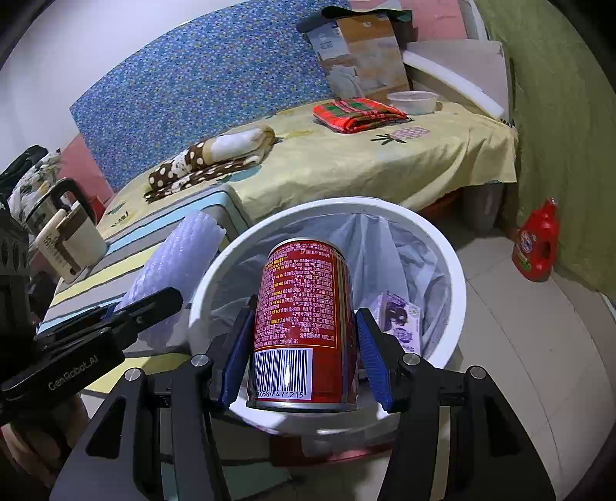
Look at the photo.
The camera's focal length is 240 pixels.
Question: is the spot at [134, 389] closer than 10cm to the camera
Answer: yes

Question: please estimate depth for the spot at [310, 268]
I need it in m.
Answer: around 0.111m

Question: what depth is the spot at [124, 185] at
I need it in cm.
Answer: around 128.0cm

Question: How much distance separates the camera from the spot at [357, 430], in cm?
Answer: around 10.4cm

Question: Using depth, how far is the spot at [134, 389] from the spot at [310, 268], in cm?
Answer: around 9.1cm

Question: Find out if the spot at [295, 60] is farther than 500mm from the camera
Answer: yes

